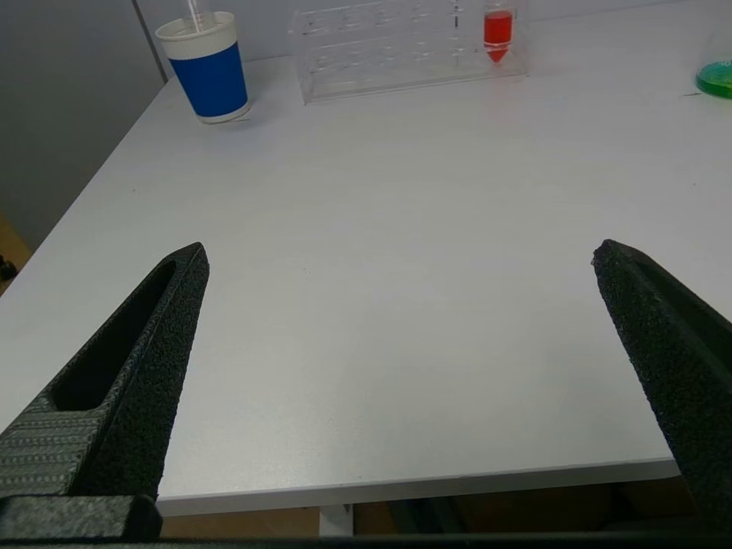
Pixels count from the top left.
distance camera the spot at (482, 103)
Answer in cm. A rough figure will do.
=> Maybe 48 centimetres.
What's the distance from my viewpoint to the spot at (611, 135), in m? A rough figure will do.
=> 0.40 metres.
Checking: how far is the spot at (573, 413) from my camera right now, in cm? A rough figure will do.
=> 23 centimetres or so.
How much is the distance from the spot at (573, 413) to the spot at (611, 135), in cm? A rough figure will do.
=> My estimate is 27 centimetres.
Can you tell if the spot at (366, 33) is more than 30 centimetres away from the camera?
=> Yes.
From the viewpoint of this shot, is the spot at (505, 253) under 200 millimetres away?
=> No.
